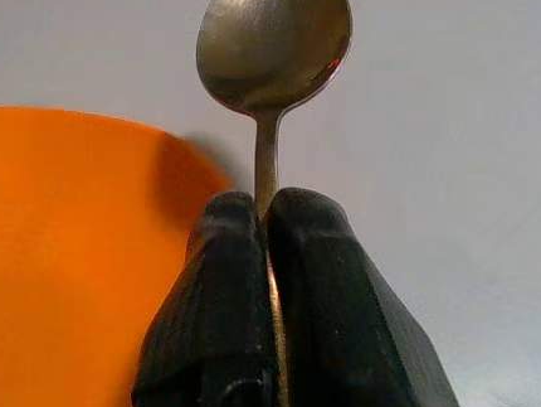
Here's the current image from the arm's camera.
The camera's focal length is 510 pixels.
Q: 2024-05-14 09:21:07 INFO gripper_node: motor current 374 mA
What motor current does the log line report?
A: The log line reports a motor current of 374 mA.
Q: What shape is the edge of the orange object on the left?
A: Curved, like part of a circle
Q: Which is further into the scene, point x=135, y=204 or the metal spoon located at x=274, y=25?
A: point x=135, y=204
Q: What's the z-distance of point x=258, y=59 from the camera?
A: 12.5 cm
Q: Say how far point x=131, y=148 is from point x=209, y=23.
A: 4.8 cm
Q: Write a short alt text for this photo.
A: Dark gripper fingers holding a metal spoon
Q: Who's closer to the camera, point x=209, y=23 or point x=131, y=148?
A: point x=209, y=23
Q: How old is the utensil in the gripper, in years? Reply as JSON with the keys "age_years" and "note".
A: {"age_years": null, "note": "The photo can't show how old it is."}
